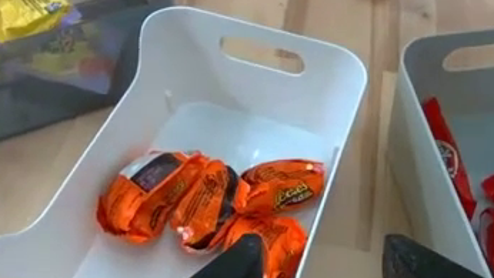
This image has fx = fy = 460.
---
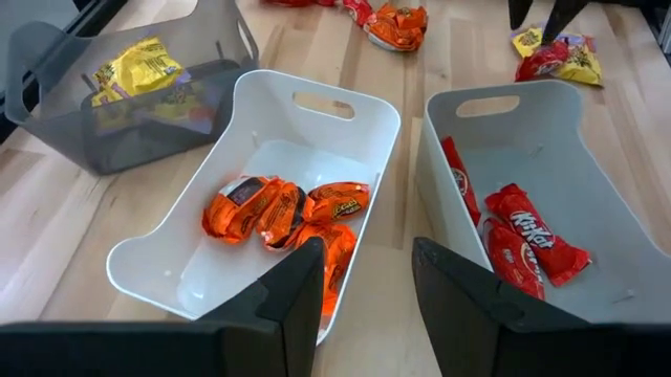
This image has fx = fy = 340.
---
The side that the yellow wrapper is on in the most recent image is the left.
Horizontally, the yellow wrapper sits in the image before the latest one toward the left.
